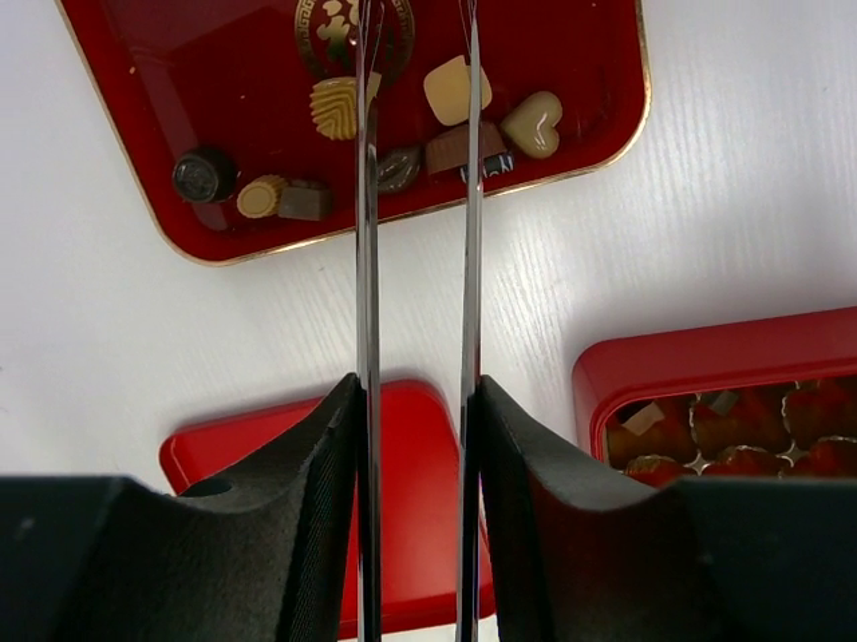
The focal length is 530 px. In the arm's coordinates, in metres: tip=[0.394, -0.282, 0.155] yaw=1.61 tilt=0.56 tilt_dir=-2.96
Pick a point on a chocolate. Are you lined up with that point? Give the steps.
Chocolate: pixel (399, 166)
Spot straight below the gripper: (441, 275)
Gap right in the image ≈ -0.020 m
Gap up in the image ≈ 0.056 m
Image right, in the arm's axes = (cos(yaw), sin(yaw)) = (cos(1.61), sin(1.61)) = (-0.039, 0.999)
Image up, in the arm's axes = (-sin(yaw), cos(yaw)) = (-0.999, -0.039)
Move = gap right × image right + gap up × image up = -0.020 × (-0.039, 0.999) + 0.056 × (-0.999, -0.039) = (-0.055, -0.022) m
New position = tip + move = (0.394, -0.282) + (-0.055, -0.022) = (0.339, -0.304) m
Distance to move = √((-0.055)² + (-0.022)²) = 0.059 m
Lined up (within 0.02 m)? 0.059 ≥ 0.02, so no
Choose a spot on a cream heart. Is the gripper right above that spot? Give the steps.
Cream heart: pixel (530, 123)
Spot straight below the gripper: (441, 275)
Gap right in the image ≈ 0.040 m
Gap up in the image ≈ 0.075 m
Image right, in the arm's axes = (cos(yaw), sin(yaw)) = (cos(1.61), sin(1.61)) = (-0.039, 0.999)
Image up, in the arm's axes = (-sin(yaw), cos(yaw)) = (-0.999, -0.039)
Move = gap right × image right + gap up × image up = 0.040 × (-0.039, 0.999) + 0.075 × (-0.999, -0.039) = (-0.076, 0.037) m
New position = tip + move = (0.394, -0.282) + (-0.076, 0.037) = (0.318, -0.245) m
Distance to move = √((-0.076)² + 0.037²) = 0.085 m
Lined up (within 0.02 m)? 0.085 ≥ 0.02, so no
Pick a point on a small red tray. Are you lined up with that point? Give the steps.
Small red tray: pixel (617, 373)
Spot straight below the gripper: (441, 275)
Gap right in the image ≈ 0.087 m
Gap up in the image ≈ -0.036 m
Image right, in the arm's axes = (cos(yaw), sin(yaw)) = (cos(1.61), sin(1.61)) = (-0.039, 0.999)
Image up, in the arm's axes = (-sin(yaw), cos(yaw)) = (-0.999, -0.039)
Move = gap right × image right + gap up × image up = 0.087 × (-0.039, 0.999) + (-0.036) × (-0.999, -0.039) = (0.033, 0.088) m
New position = tip + move = (0.394, -0.282) + (0.033, 0.088) = (0.427, -0.194) m
Distance to move = √(0.033² + 0.088²) = 0.094 m
Lined up (within 0.02 m)? 0.094 ≥ 0.02, so no
